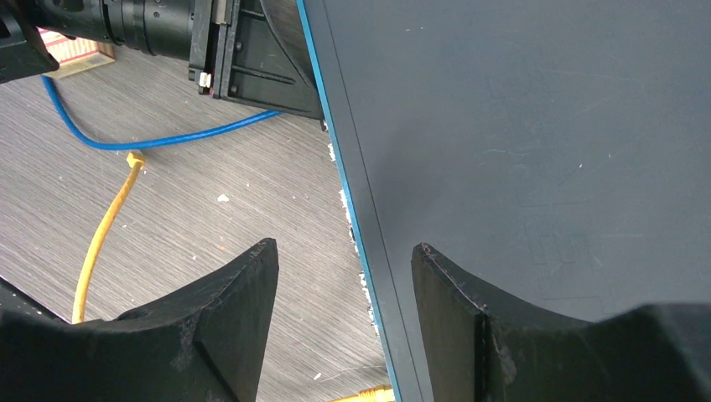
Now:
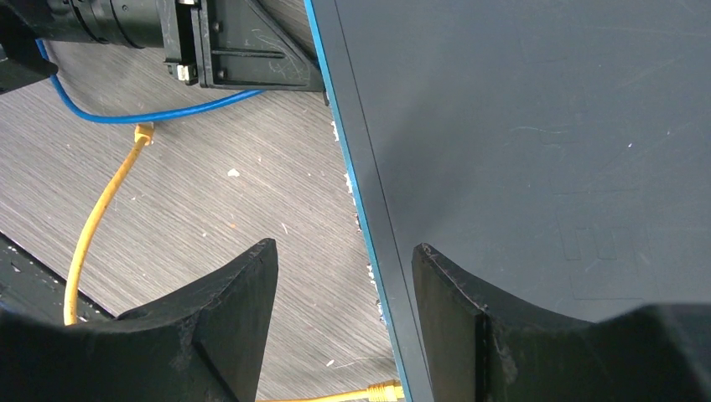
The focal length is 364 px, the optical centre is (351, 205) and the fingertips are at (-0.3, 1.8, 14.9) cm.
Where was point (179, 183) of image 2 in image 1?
[171, 210]
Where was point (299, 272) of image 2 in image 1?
[286, 289]
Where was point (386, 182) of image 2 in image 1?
[377, 196]
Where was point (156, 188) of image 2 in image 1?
[147, 214]
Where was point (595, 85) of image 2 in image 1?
[546, 116]
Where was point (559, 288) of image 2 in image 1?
[526, 288]
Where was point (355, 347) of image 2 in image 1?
[341, 358]
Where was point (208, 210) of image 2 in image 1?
[198, 234]
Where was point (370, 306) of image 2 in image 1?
[353, 317]
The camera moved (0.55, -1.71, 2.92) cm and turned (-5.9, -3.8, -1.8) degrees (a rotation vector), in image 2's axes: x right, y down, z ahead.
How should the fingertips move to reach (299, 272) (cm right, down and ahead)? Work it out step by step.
Match in image 1: (286, 289)
Lens distortion: small
With the camera's turn undone = (286, 289) rotated by (5.9, 3.8, 1.8) degrees = (310, 248)
Disparity in y = 248 − 272 = -24 px
Pixels from centre = 248 − 205 = 43 px
Depth = (focal length × move down − pixels from centre × move ahead) ÷ disparity = (364 × (-1.71) − 43 × 2.92) ÷ (-24) = (-622.44 − 125.56) ÷ (-24) = -748 ÷ (-24) = 31.2 cm
Right of the camera = (x − centre x) × depth ÷ focal length = (299 − 351) × 31.2 ÷ 364 = -4.5 cm
Down from the camera = (y − centre y) × depth ÷ focal length = (272 − 205) × 31.2 ÷ 364 = 5.7 cm
Offset = (right, down, depth) − fingertips = (-4.5, 5.7, 31.2) − (-0.3, 1.8, 14.9) = (-4.2, 3.9, 16.3) cm
Between the fingers? no
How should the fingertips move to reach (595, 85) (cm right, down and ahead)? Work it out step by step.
Match in image 1: (546, 116)
Lens distortion: small
With the camera's turn undone = (546, 116) rotated by (5.9, 3.8, 1.8) degrees = (589, 78)
Disparity in y = 78 − 85 = -7 px, too small to triangulate
Estimated depth ≈ 21.1 cm
Right of the camera ≈ 14.4 cm
Down from the camera ≈ -7.1 cm
Offset = (right, down, depth) − fingertips = (14.4, -7.1, 21.1) − (-0.3, 1.8, 14.9) = (14.7, -8.9, 6.2) cm
Between the fingers? no
